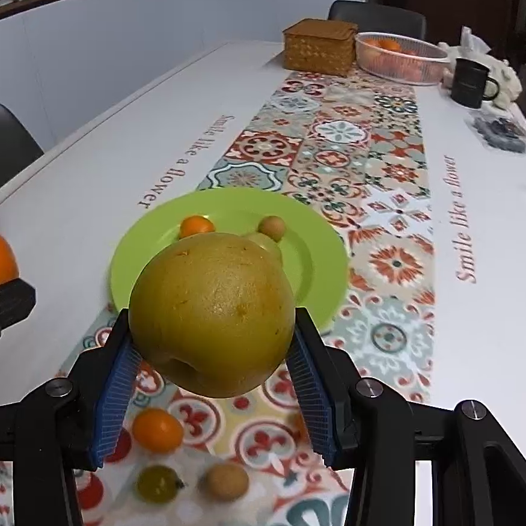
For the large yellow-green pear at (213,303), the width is 4.5 centimetres.
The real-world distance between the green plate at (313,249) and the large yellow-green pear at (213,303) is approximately 27.4 centimetres.
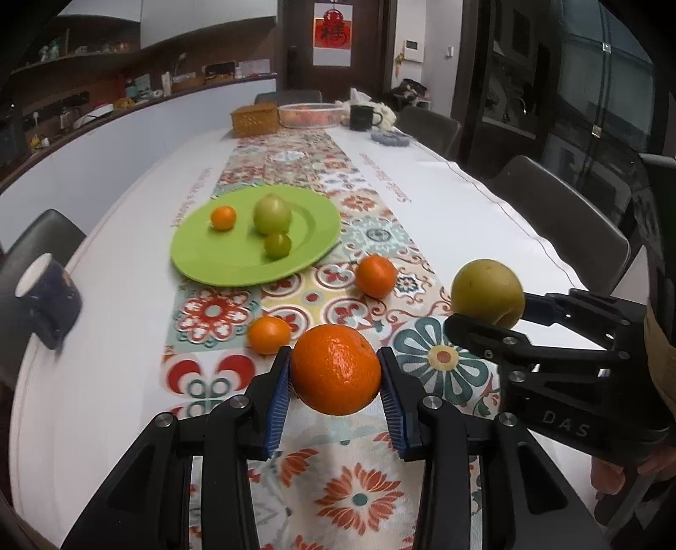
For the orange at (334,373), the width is 3.6 centimetres.
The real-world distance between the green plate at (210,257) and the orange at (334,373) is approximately 24.8 centimetres.
